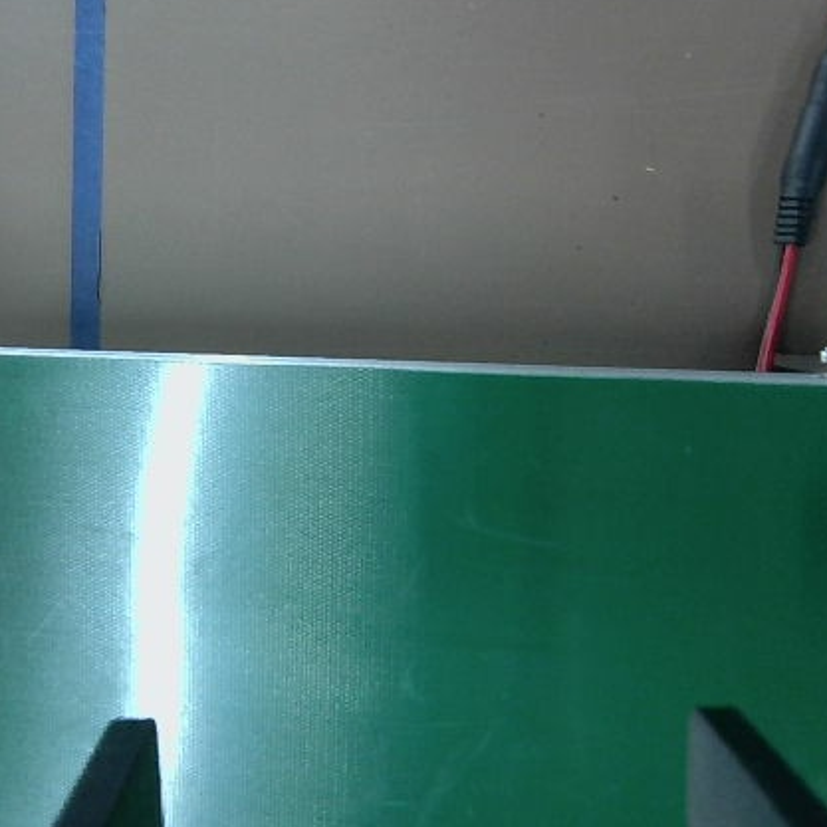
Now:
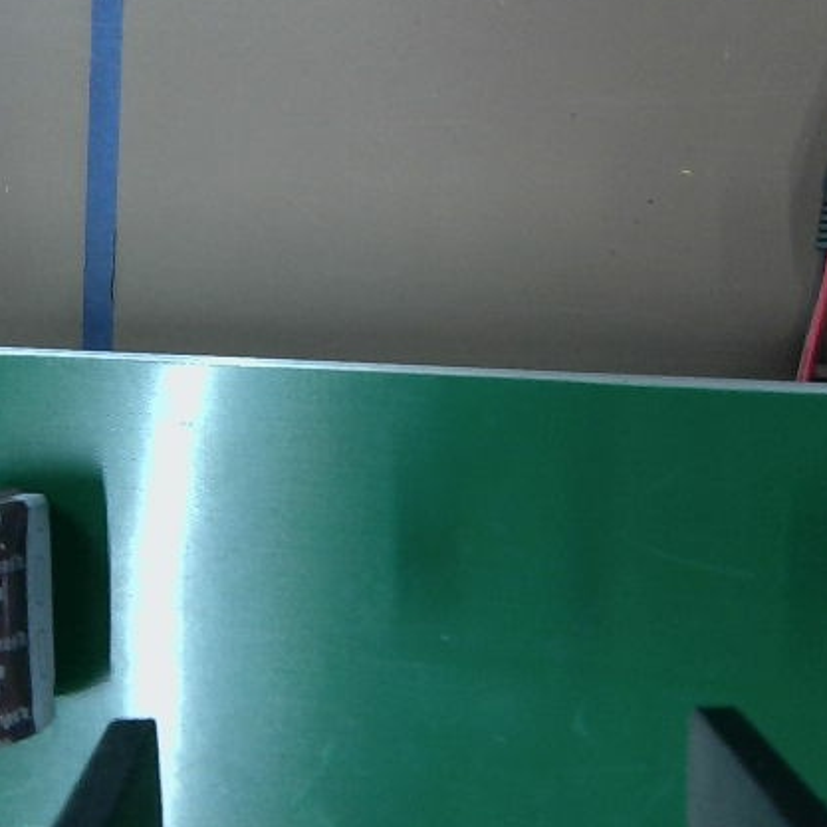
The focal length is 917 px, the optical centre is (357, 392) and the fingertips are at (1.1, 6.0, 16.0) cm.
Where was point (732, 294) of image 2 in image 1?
[694, 287]
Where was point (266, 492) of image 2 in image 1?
[252, 487]
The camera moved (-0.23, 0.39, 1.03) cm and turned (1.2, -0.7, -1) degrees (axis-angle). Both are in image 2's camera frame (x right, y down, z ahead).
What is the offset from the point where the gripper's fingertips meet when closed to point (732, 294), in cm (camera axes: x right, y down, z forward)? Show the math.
Match in image 1: (694, 287)
Lens distortion: small
With the camera's turn undone = (694, 287) rotated by (-1.2, 0.7, 1) degrees = (708, 312)
Shift in x = 708 - 732 = -24 px
Pixels from centre = 708 - 357 = 351 px
Depth = (focal length * move right - pixels from centre * move ahead) / shift = (917 * (-0.23) - 351 * 1.03) / (-24) = (-210.91 - 361.53) / (-24) = -572.44 / (-24) = 23.9 cm
Right of the camera = (x - centre x) * depth / focal length = (732 - 357) * 23.9 / 917 = 9.8 cm
Down from the camera = (y - centre y) * depth / focal length = (294 - 392) * 23.9 / 917 = -2.6 cm
Offset = (right, down, depth) - fingertips = (9.8, -2.6, 23.9) - (1.1, 6.0, 16.0) = (8.7, -8.6, 7.9) cm
If I closed now, would that point be between the fingertips? no
